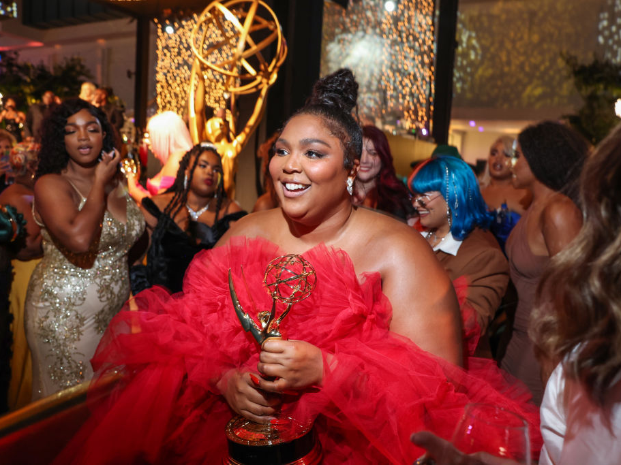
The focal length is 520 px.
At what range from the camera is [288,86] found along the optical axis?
20.3 feet

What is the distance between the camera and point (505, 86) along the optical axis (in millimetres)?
17751

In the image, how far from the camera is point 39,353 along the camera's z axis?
3.05 metres

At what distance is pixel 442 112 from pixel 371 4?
2352mm

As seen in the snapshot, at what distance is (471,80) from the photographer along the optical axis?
18.3 metres

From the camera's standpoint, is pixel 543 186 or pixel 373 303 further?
pixel 543 186

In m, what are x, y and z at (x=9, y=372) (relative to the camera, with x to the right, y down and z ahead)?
(-2.02, 0.94, 3.43)

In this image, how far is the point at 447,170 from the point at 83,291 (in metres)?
2.24

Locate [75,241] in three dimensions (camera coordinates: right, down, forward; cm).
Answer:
(-132, 5, 287)

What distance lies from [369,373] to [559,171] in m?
2.23

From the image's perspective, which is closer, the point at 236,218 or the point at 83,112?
the point at 83,112

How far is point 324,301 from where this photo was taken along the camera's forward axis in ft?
5.08

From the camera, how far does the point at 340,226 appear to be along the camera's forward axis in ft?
5.85

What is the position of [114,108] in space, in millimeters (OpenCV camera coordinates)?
(-3326, -2101, 8694)

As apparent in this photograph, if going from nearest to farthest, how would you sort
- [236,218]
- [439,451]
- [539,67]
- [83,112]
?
[439,451] < [83,112] < [236,218] < [539,67]

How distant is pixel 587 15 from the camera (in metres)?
16.3

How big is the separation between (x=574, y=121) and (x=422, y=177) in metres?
11.9

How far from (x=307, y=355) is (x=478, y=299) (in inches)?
57.7

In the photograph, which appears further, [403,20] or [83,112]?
[403,20]

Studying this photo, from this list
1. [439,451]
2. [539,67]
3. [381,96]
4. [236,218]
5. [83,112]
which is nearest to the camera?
[439,451]

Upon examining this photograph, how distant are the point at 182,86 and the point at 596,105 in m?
10.2

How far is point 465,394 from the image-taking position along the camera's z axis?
1528mm

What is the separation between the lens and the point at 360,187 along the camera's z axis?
11.4ft
